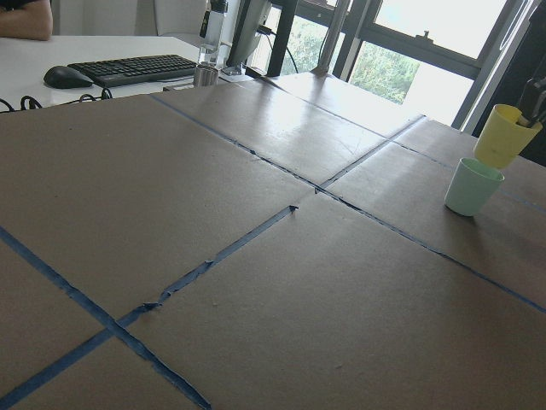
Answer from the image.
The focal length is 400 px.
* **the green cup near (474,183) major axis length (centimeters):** 9.9
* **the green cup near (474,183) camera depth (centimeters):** 66.0
